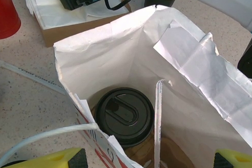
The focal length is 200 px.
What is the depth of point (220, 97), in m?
0.210
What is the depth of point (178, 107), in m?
0.294
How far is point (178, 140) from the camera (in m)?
0.353
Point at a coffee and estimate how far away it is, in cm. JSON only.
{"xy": [124, 115], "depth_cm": 28.6}
